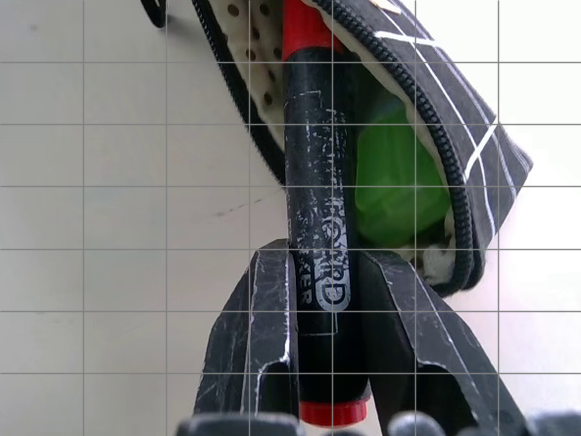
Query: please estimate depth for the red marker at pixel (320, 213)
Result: ~4in
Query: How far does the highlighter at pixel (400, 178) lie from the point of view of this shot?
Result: ~4in
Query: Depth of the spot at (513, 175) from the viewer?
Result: ~5in
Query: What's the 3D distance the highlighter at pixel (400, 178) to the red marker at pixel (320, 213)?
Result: ~1in
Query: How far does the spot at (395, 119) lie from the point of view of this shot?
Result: ~4in
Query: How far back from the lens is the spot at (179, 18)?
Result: ~7in
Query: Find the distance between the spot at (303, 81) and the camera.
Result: ~4in
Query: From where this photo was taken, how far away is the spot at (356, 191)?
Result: ~4in
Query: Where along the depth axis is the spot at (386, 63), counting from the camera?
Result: ~4in
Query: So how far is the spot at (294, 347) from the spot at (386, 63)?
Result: ~3in
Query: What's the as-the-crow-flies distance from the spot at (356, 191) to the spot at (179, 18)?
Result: ~5in
